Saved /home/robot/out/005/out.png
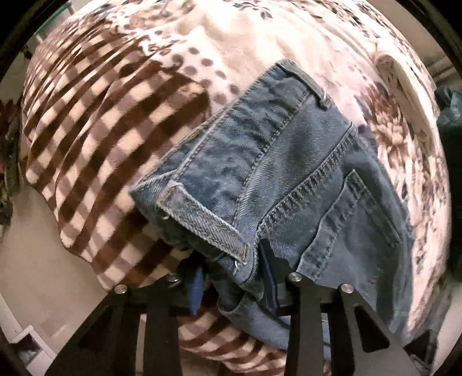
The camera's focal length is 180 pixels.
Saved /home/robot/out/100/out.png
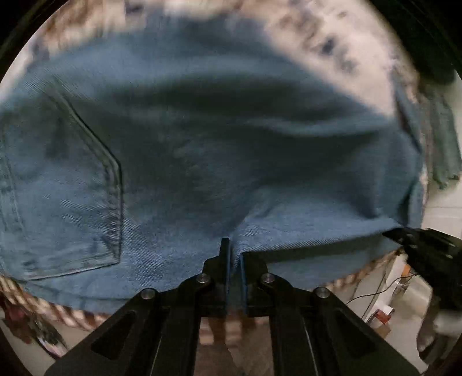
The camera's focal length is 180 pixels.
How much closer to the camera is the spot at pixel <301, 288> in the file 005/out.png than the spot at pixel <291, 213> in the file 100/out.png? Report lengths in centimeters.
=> 7.9 cm.
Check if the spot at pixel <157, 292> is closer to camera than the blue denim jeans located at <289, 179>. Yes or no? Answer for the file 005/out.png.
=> Yes.
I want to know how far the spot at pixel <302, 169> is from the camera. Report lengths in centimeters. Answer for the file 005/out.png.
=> 12.0 cm.
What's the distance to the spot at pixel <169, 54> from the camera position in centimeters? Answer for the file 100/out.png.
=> 9.9 cm.
